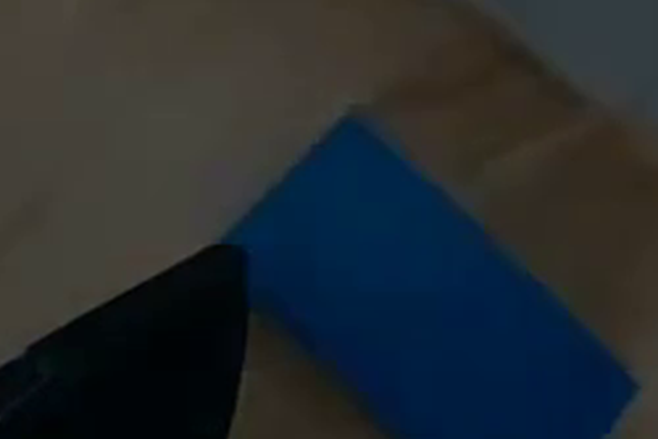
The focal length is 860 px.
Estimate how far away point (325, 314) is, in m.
0.126
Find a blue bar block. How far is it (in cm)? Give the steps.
Location: (427, 322)
Edges: (361, 400), (504, 250)
Apparent size = √((504 − 361)² + (400 − 250)²) = 207 px
Real size ≈ 3.1 cm
Distance from the camera = focal length × real size ÷ apparent size = 860 × 3.1 ÷ 207 = 12.9 cm
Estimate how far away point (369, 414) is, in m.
0.137
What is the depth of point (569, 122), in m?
0.158
